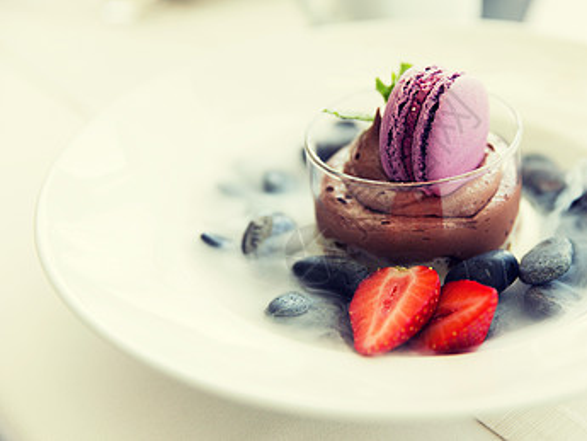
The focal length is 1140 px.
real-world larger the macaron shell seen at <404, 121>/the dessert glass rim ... The dessert glass rim
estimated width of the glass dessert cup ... 79 millimetres
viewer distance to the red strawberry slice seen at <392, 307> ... 382 millimetres
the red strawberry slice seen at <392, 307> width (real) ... 25 millimetres
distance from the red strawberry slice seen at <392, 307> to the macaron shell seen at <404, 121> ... 75 millimetres
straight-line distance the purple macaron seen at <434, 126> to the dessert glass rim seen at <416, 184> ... 22 millimetres
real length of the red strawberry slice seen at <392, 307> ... 36 millimetres
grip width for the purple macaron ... 47 millimetres
